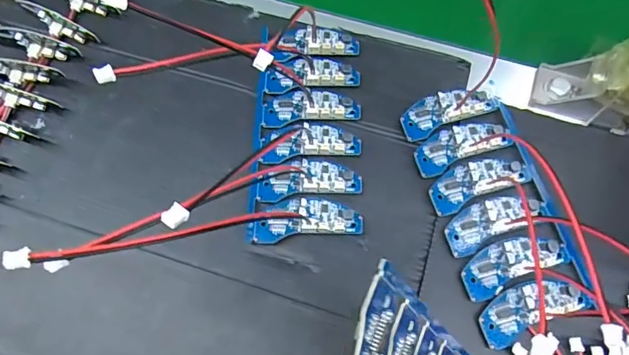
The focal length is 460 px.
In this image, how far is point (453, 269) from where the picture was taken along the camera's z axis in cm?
27.2

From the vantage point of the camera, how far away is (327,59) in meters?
0.324

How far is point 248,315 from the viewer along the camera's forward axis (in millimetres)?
267

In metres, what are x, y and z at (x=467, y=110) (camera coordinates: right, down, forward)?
(0.100, -0.044, 0.302)

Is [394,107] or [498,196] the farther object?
[394,107]

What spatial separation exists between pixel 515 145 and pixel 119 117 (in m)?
0.262

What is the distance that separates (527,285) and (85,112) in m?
0.301

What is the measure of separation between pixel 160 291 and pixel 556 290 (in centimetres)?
22.7

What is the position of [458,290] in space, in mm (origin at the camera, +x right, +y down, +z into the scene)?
(84, 66, 267)

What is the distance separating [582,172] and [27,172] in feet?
1.284

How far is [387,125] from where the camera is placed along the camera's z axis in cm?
30.6

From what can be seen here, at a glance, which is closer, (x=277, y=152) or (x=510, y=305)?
(x=510, y=305)

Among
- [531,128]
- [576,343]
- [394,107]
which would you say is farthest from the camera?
[531,128]

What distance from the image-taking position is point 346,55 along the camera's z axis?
32.8 cm

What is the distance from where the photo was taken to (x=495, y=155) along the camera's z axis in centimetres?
29.5

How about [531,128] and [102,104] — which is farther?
[531,128]

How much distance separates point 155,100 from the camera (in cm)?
31.2

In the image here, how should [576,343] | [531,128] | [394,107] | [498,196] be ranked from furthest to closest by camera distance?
1. [531,128]
2. [394,107]
3. [498,196]
4. [576,343]

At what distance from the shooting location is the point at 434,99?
0.307m

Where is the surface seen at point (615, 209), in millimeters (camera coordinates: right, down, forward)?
(207, 22, 317)

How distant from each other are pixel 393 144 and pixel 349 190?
4.3 centimetres

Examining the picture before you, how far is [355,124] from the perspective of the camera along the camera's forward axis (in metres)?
0.307
